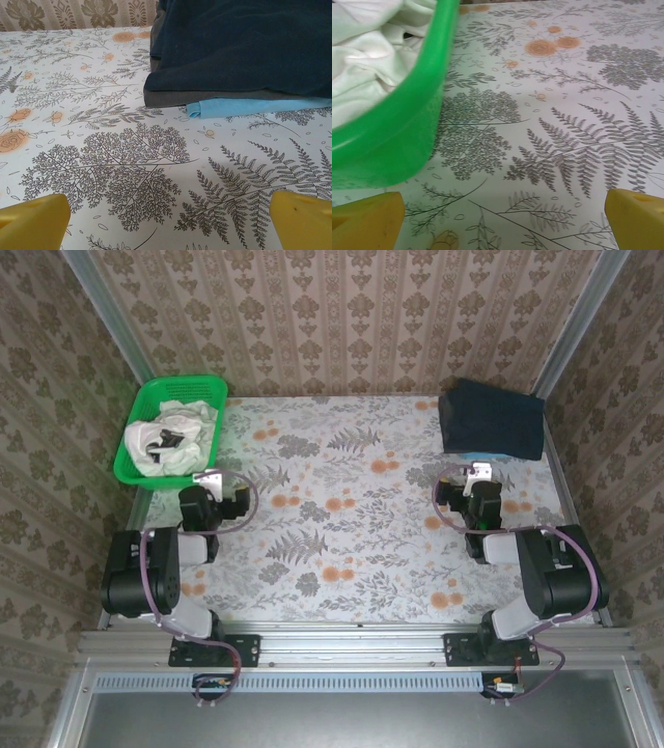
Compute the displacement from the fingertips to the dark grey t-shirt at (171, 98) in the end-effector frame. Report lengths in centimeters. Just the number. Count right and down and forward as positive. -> (0.4, -0.5, 13.9)
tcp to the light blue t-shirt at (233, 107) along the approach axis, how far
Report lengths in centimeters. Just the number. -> 13.2
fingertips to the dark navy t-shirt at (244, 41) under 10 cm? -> No.
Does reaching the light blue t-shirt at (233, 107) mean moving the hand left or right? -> right
